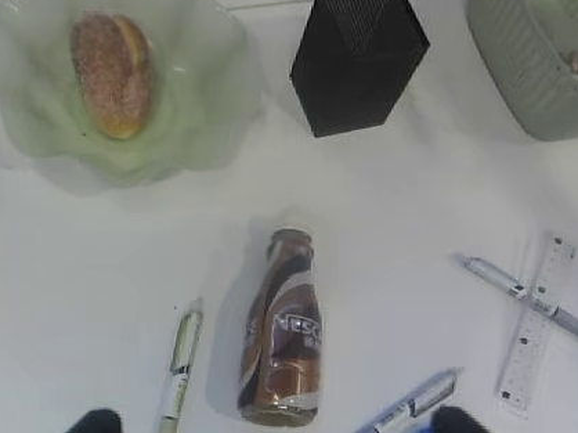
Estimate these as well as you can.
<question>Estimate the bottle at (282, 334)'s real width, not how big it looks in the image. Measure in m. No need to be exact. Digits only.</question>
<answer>0.05</answer>
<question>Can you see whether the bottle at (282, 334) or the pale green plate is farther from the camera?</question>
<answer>pale green plate</answer>
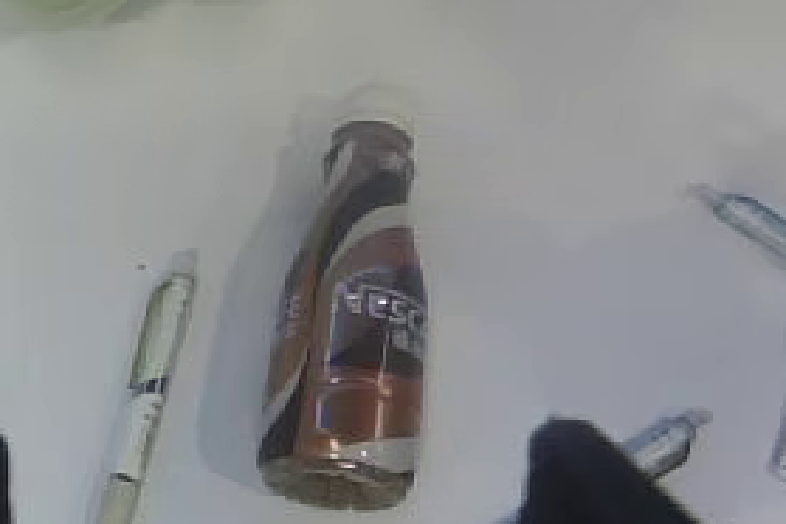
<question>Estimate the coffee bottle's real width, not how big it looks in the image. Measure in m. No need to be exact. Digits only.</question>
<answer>0.05</answer>
